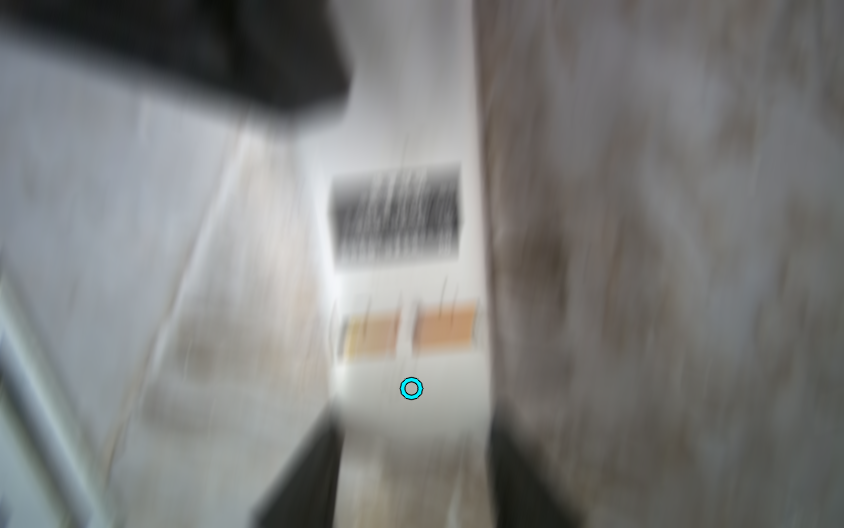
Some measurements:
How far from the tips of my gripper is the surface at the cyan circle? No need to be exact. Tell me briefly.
About 17 millimeters from the surface at the cyan circle.
